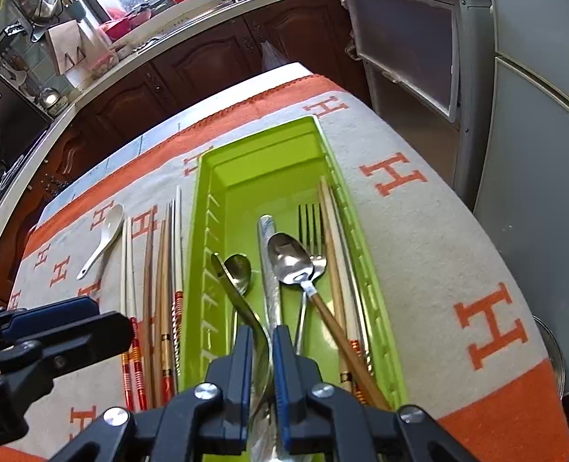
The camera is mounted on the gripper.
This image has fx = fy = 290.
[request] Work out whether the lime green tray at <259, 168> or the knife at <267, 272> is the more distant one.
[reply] lime green tray
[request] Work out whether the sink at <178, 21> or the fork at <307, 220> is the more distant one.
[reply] sink
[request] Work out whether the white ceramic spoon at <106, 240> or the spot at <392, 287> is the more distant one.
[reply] white ceramic spoon at <106, 240>
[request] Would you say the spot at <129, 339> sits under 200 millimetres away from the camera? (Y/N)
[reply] Y
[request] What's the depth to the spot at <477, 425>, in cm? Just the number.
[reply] 11.2
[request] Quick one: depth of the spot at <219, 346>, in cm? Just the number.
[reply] 18.5
